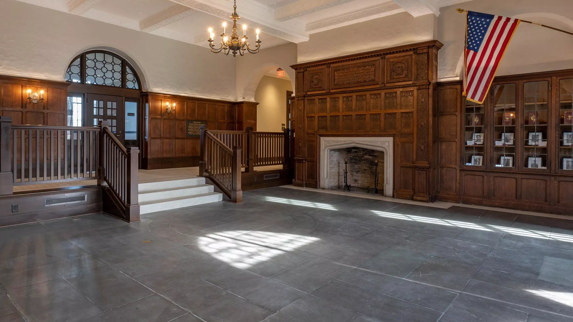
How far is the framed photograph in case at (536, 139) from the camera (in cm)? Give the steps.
Edges: (527, 141), (546, 141)
Real size ≈ 36.3 cm
Size in pixels = 546 − 527 = 19 px
Focal length ≈ 340 px
Depth = focal length × real size / size in pixels = 340 × 36.3 / 19 = 649.6 cm
